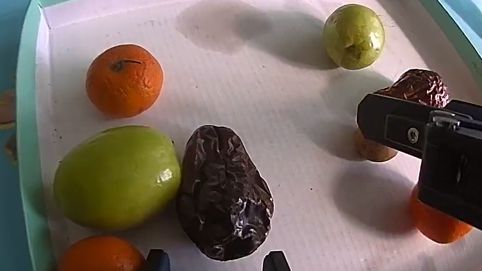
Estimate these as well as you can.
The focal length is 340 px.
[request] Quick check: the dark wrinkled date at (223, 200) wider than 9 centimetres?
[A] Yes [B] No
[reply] B
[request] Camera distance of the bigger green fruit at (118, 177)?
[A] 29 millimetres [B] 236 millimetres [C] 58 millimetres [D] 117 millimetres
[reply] D
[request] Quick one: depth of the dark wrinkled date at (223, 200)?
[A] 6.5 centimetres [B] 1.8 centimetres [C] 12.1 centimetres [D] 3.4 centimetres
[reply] C
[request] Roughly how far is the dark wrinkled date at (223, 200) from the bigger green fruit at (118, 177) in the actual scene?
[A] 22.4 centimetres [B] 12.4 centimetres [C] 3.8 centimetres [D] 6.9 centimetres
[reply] C
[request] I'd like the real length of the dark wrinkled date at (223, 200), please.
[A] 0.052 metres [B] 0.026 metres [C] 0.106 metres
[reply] A
